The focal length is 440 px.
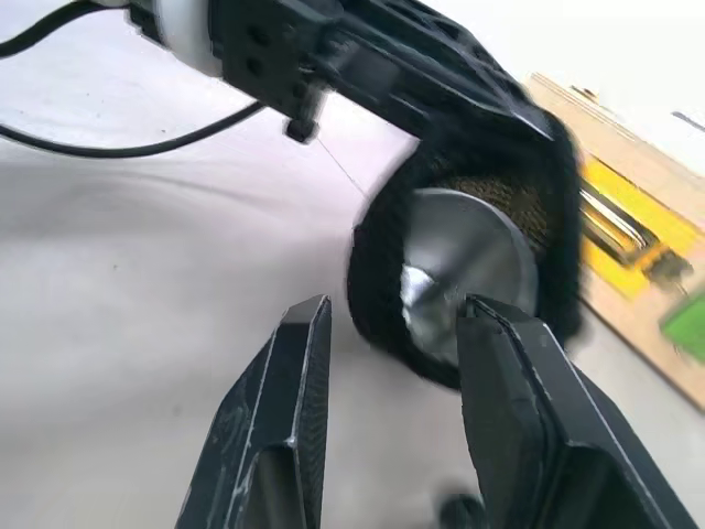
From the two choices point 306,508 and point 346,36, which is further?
point 346,36

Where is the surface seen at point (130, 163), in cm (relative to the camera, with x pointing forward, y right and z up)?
(23.6, -12.0, 5.7)

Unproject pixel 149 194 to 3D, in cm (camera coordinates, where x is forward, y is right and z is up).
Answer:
(22.6, -10.5, 3.8)

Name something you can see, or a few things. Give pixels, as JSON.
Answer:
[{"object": "metal cup", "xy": [464, 271]}]

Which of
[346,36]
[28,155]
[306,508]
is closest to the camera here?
[306,508]

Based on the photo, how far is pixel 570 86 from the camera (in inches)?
14.01

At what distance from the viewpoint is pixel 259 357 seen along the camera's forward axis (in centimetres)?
7.2

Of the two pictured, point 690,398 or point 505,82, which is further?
point 690,398

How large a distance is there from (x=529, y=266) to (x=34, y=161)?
0.749 ft

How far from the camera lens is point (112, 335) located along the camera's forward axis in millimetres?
165

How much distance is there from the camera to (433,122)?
0.111 metres

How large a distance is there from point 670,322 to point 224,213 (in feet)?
1.067

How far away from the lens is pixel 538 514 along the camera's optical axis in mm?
60

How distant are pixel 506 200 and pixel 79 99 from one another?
0.856ft

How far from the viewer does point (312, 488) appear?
0.063 meters

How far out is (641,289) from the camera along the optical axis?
32.7cm

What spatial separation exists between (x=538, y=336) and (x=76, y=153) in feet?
0.785

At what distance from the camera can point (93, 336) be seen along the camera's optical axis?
16.2 centimetres
